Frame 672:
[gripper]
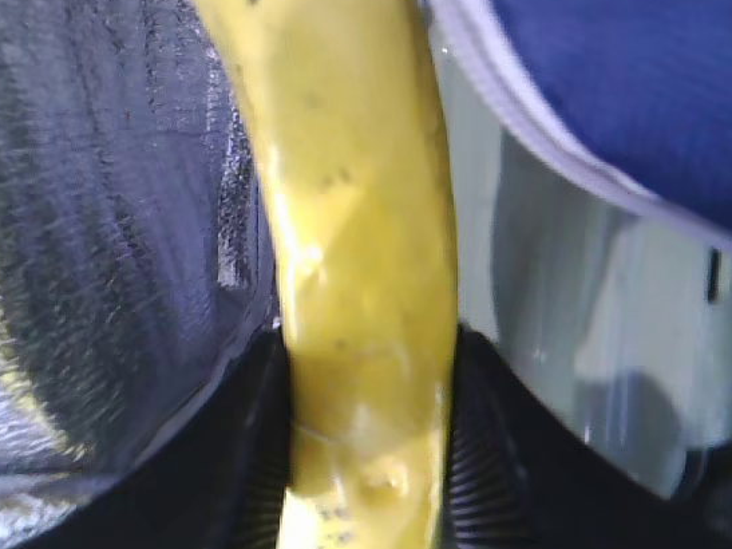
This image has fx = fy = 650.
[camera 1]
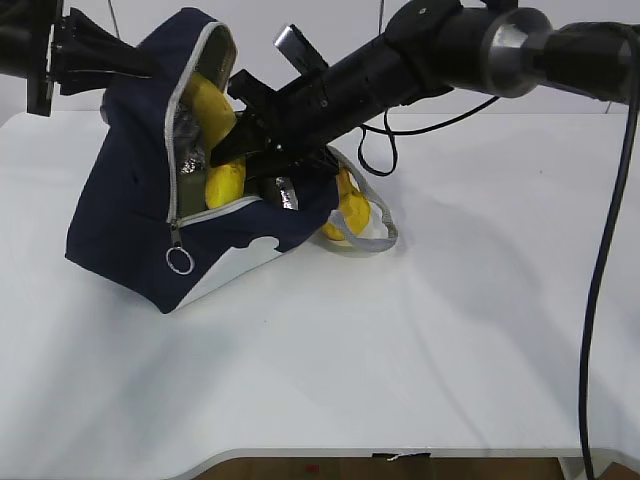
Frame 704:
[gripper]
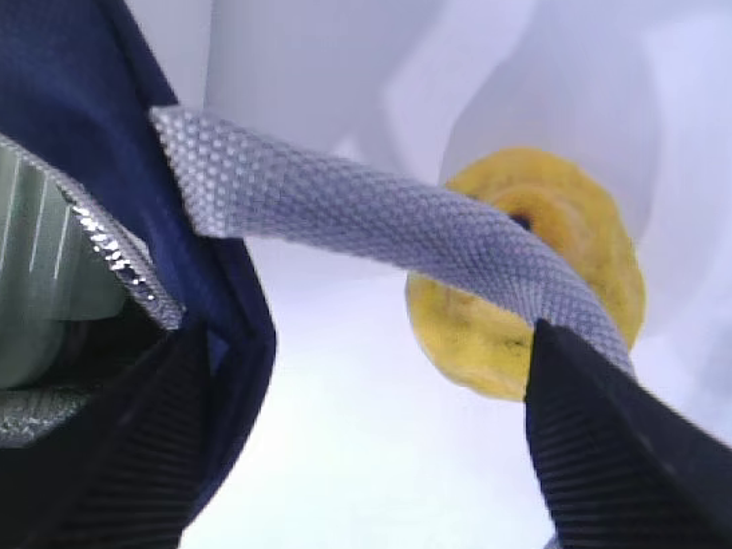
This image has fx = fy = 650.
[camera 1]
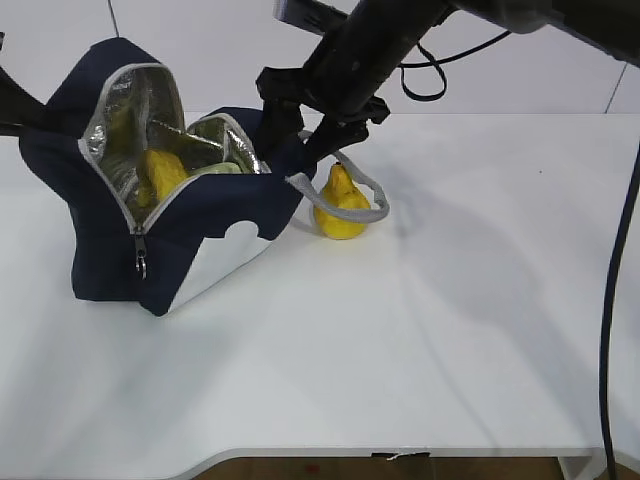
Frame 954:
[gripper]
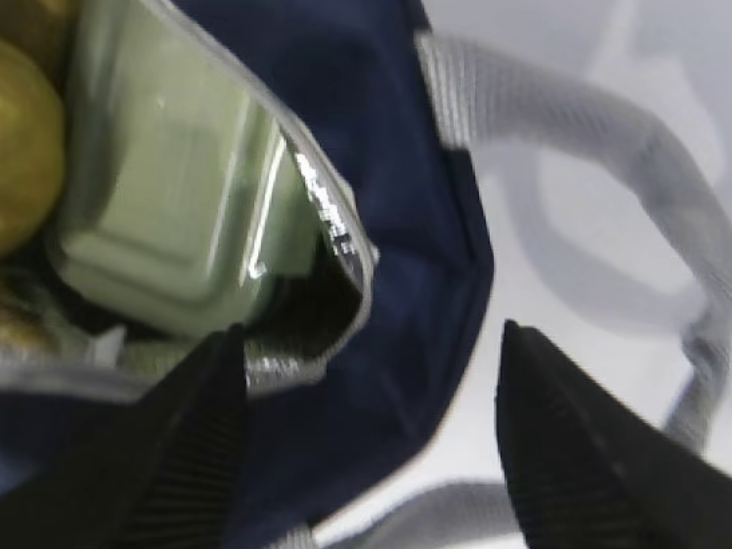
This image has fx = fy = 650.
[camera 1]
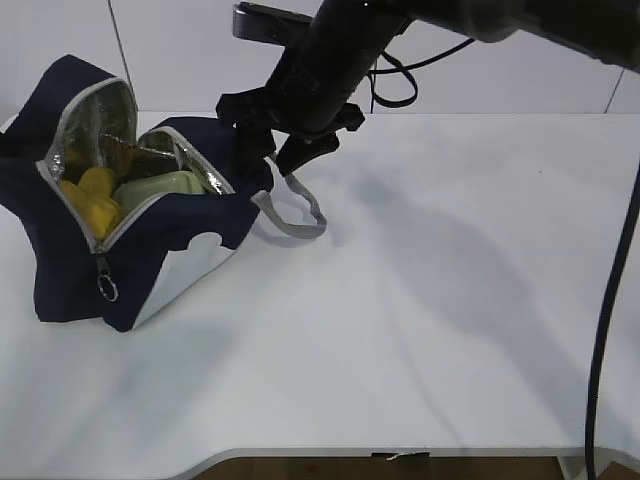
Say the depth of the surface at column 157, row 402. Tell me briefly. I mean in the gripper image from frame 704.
The depth is 9.5 centimeters.
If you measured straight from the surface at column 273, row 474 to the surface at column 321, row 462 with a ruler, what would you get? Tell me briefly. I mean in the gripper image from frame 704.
roughly 2.7 centimeters
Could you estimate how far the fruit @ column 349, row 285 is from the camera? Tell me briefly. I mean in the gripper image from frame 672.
Looks like 9.8 centimeters.
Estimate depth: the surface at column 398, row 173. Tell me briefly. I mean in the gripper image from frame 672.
It's about 9.2 centimeters away.
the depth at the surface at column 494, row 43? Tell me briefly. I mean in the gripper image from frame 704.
24.8 centimeters from the camera.
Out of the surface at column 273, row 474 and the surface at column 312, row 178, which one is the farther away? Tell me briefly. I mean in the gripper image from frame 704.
My answer is the surface at column 273, row 474.
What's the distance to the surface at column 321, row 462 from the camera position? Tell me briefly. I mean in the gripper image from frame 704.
It's 29.1 centimeters away.
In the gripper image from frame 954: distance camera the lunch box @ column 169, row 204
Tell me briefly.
The camera is 21.4 centimeters from the lunch box @ column 169, row 204.
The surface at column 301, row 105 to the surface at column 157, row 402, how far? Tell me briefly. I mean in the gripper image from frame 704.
It's about 19.9 centimeters.
